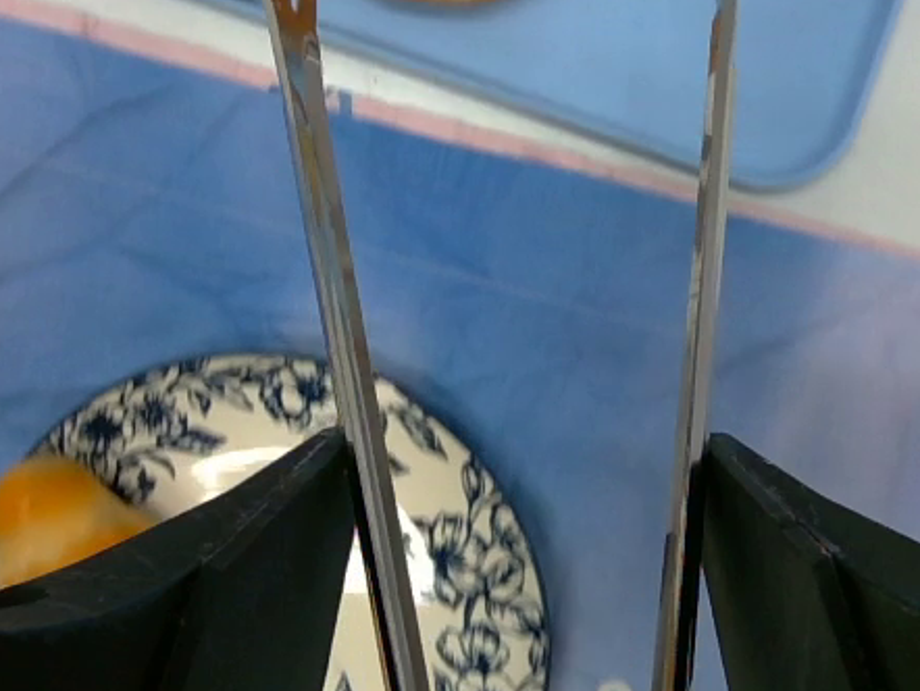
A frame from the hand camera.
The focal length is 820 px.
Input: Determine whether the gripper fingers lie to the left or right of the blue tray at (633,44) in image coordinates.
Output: left
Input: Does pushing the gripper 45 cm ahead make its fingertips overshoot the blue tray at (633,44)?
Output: yes
